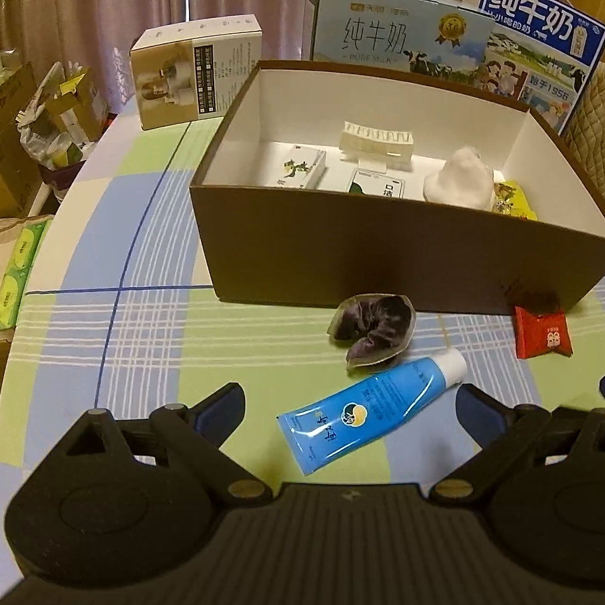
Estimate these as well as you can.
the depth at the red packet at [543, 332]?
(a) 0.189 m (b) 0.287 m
b
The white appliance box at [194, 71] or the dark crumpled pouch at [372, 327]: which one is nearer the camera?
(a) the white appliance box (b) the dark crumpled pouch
b
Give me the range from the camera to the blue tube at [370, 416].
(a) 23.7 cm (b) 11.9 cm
a
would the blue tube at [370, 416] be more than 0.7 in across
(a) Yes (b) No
a
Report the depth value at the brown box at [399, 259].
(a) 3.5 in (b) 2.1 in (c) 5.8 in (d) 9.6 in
d
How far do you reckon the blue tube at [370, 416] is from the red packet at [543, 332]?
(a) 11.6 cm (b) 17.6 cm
b
